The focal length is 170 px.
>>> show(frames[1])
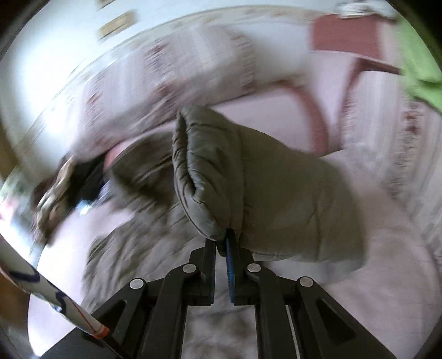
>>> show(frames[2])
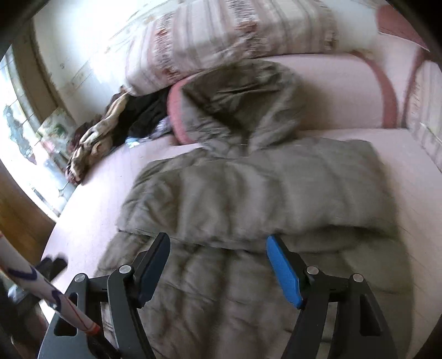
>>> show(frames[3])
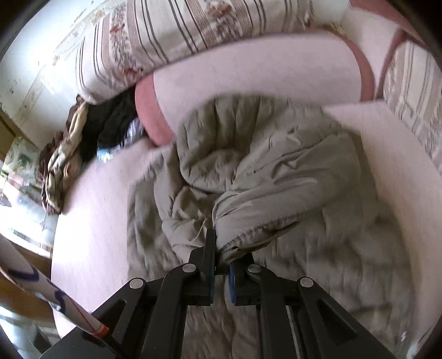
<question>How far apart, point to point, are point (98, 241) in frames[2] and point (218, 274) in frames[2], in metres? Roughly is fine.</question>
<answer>0.31</answer>
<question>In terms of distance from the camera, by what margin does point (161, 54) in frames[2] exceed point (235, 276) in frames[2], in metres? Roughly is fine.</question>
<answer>0.23</answer>
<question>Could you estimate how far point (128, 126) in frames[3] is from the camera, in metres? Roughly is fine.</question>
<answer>0.51</answer>
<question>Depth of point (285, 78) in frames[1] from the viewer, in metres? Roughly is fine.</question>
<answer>0.57</answer>
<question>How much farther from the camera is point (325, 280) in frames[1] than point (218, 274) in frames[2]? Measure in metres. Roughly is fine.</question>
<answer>0.04</answer>
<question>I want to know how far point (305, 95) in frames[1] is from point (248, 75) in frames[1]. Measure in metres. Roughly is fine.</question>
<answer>0.23</answer>
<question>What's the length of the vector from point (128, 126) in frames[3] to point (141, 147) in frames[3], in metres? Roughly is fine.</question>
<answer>0.11</answer>
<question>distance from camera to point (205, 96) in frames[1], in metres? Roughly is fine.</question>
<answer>0.46</answer>
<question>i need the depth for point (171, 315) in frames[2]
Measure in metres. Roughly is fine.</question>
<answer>0.15</answer>
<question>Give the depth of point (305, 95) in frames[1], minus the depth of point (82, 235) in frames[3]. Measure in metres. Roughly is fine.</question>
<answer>0.11</answer>
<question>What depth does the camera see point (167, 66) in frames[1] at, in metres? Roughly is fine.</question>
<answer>0.40</answer>
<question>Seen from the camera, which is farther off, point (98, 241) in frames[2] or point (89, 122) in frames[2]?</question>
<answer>point (89, 122) in frames[2]</answer>
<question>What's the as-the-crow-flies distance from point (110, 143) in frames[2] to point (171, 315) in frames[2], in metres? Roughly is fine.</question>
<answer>0.79</answer>
